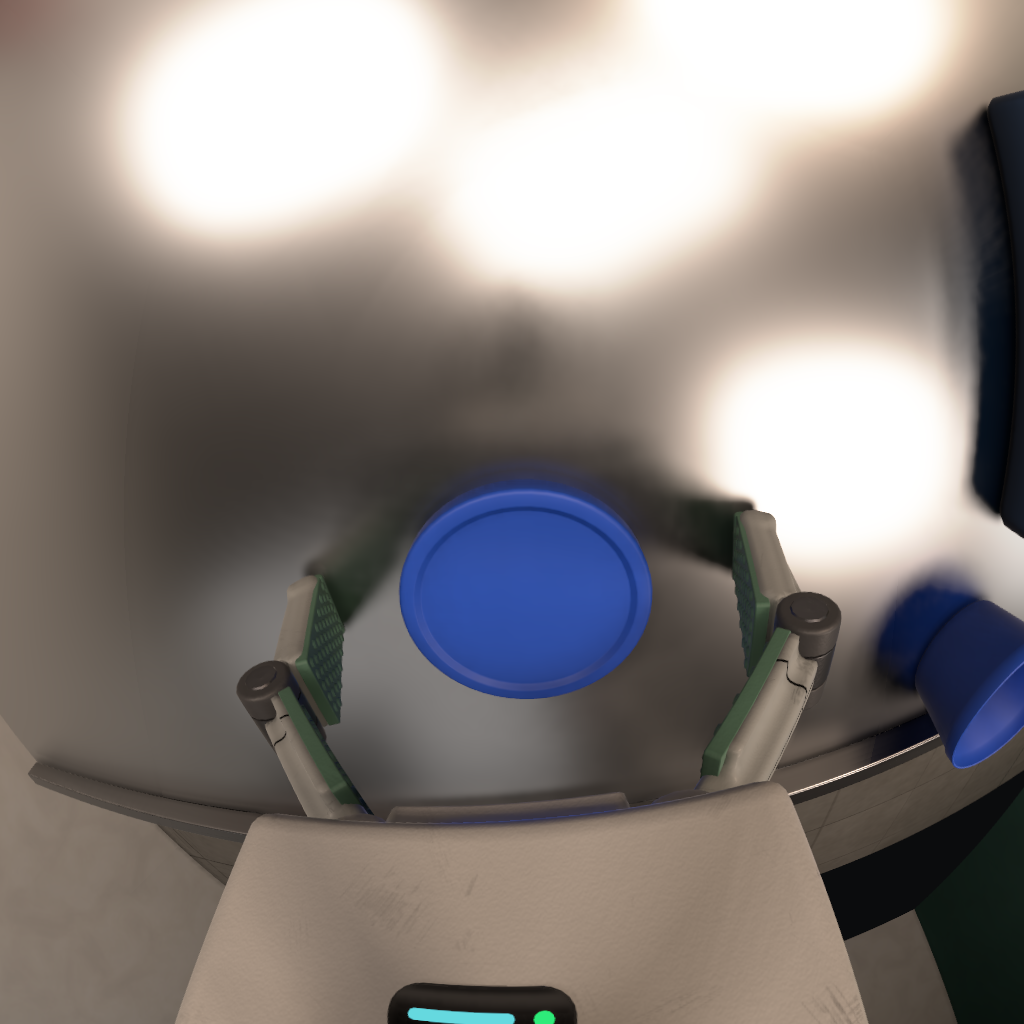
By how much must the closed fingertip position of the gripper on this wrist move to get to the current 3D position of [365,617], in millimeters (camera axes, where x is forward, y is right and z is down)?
(9, -57, 16)

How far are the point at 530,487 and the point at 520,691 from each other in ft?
0.248

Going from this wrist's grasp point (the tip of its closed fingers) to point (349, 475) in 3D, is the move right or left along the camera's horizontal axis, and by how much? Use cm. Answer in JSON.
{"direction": "left", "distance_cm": 5.5}

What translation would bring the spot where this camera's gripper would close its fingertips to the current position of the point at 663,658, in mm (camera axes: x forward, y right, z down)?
(13, 50, 32)

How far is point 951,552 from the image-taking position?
0.149 metres

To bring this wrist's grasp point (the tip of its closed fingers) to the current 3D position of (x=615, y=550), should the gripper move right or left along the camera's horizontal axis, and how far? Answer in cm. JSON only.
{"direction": "right", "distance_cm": 2.5}

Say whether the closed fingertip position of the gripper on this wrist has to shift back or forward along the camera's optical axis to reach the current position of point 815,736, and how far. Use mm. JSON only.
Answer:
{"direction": "forward", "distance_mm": 34}

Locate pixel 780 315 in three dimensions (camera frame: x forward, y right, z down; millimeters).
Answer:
(120, 77, -57)

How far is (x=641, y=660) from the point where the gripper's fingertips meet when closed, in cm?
5.5

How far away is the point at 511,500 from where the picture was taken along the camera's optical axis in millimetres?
137

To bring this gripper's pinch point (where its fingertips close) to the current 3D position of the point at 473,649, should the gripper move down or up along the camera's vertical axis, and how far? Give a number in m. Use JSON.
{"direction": "down", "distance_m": 0.025}

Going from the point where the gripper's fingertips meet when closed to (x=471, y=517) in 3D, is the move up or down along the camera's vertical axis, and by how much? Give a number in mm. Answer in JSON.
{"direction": "up", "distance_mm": 20}

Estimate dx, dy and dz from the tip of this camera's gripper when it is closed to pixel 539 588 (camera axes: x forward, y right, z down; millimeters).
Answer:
(-7, 3, 2)

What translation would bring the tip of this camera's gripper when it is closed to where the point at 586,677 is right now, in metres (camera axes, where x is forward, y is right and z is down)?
(0.006, 0.020, 0.036)

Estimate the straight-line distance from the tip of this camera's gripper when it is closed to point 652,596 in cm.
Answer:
4.2

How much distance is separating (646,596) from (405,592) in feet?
0.246

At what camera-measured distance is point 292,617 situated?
0.134m

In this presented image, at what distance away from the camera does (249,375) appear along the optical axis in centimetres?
13.2

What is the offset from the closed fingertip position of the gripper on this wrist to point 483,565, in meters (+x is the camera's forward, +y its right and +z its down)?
(-0.009, -0.014, -0.005)
